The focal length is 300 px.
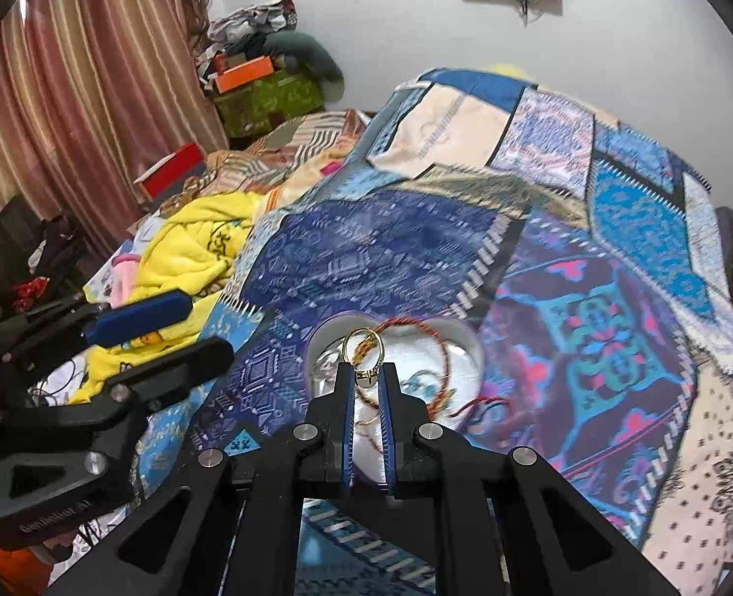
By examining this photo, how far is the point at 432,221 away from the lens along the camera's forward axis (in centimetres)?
24.2

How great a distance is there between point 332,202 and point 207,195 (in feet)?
1.955

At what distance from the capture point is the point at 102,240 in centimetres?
114.9

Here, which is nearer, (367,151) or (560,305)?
(560,305)

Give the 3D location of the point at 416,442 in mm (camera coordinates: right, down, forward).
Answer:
(14, 39, 75)

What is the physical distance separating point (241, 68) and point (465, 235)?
1444 mm

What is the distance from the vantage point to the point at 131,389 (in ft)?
0.241

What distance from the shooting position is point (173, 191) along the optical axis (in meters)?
0.855

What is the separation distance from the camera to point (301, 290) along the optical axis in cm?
23.0

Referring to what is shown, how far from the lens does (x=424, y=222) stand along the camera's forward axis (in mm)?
245

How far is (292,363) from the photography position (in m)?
0.197

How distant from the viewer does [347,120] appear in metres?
0.858

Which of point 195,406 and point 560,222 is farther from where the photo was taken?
point 560,222

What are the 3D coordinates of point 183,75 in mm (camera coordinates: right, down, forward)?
(-1013, -1242, 1117)

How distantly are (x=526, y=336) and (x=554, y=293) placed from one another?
0.131ft

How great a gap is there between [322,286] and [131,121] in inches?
69.31

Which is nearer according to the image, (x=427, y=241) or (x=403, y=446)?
(x=403, y=446)

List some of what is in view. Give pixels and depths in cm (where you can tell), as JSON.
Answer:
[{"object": "green patterned box", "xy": [267, 101], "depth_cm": 118.9}, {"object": "orange box", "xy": [245, 74], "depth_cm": 104.9}, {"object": "red-and-gold braided cord bracelet", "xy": [431, 340]}]
